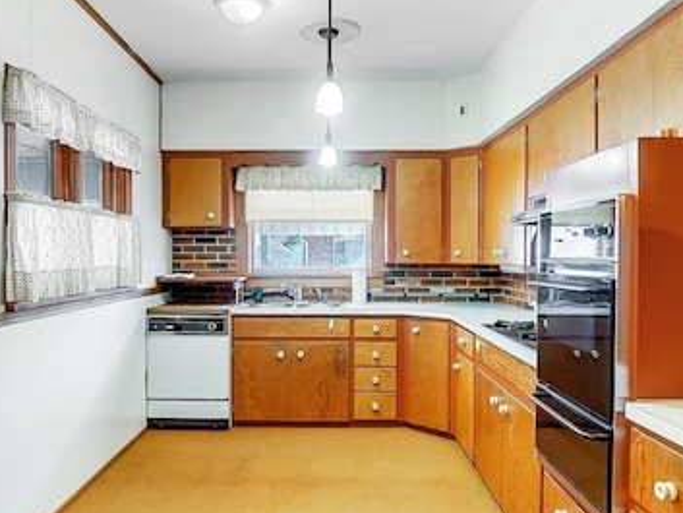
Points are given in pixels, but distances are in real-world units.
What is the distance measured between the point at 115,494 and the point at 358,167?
280 cm

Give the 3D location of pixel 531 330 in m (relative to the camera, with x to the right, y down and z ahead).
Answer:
(0.93, 0.37, 2.82)

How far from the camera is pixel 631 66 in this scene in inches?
85.1

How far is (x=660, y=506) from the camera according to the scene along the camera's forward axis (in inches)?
53.7

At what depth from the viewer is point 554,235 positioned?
199 cm

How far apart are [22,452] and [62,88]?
168 cm

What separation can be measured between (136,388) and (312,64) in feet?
8.25

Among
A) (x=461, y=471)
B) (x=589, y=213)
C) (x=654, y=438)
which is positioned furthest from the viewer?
(x=461, y=471)

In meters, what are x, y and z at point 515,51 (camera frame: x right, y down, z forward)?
(1.01, -1.19, 3.39)

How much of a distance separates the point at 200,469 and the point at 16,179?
1852 millimetres

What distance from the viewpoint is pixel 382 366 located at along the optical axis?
13.1 feet

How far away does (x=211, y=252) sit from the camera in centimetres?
452

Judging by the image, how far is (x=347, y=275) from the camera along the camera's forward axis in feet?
15.0

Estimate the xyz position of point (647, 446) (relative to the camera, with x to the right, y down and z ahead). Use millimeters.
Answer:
(758, 473, 1418)

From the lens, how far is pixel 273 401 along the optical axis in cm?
399

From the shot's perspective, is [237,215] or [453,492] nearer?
[453,492]

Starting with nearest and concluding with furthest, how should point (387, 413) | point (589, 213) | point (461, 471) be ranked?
1. point (589, 213)
2. point (461, 471)
3. point (387, 413)

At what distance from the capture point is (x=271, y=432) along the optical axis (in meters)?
3.87

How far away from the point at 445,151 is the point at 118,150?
7.73 feet

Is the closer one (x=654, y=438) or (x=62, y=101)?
(x=654, y=438)

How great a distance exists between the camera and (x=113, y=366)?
3.35m

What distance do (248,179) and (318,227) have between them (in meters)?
0.68

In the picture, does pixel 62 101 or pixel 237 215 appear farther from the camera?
pixel 237 215
